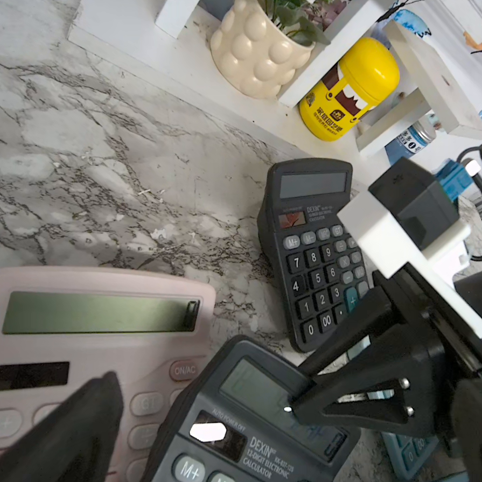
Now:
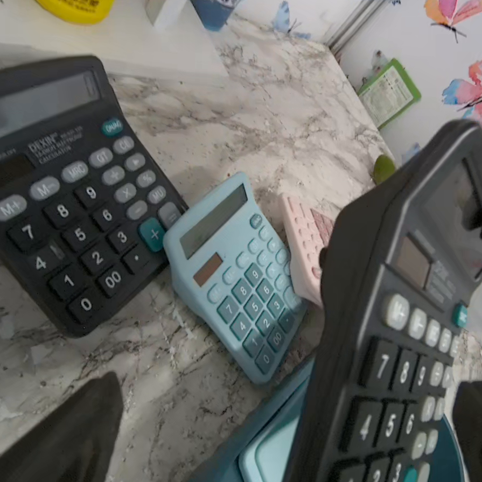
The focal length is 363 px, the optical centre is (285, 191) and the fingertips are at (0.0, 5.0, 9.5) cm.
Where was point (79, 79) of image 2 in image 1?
[340, 175]
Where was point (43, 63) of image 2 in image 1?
[329, 160]
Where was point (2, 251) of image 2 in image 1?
[282, 268]
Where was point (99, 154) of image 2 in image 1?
[337, 228]
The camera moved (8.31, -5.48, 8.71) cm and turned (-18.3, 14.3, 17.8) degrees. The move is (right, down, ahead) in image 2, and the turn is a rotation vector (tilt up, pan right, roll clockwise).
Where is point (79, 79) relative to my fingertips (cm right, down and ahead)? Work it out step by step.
In image 1: (340, 175)
Lens distortion: small
Corrected for the turn = (340, 175) rotated by (18.3, -14.3, -17.8) degrees = (223, 52)
Disparity in x = 223 - 79 = 144 px
Pixels from centre = 223 - 285 = -62 px
Depth = (focal length * move right - pixels from centre * move ahead) / disparity = (363 * 8.31 - (-62) * 8.71) / 144 = (3016.53 - (-540.02)) / 144 = 3556.55 / 144 = 24.7 cm
Right of the camera: about -14.1 cm
Down from the camera: about -7.2 cm
Offset = (right, down, depth) - fingertips = (-14.1, -7.2, 24.7) - (0.0, 5.0, 9.5) = (-14.1, -12.2, 15.2) cm
Would the fingertips close on that exact spot? no
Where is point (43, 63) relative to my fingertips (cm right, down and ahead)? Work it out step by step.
In image 1: (329, 160)
Lens distortion: small
Corrected for the turn = (329, 160) rotated by (18.3, -14.3, -17.8) degrees = (206, 38)
Disparity in x = 206 - 43 = 163 px
Pixels from centre = 206 - 285 = -79 px
Depth = (focal length * move right - pixels from centre * move ahead) / disparity = (363 * 8.31 - (-79) * 8.71) / 163 = (3016.53 - (-688.09)) / 163 = 3704.62 / 163 = 22.7 cm
Right of the camera: about -15.1 cm
Down from the camera: about -7.6 cm
Offset = (right, down, depth) - fingertips = (-15.1, -7.6, 22.7) - (0.0, 5.0, 9.5) = (-15.1, -12.6, 13.2) cm
Would the fingertips close on that exact spot? no
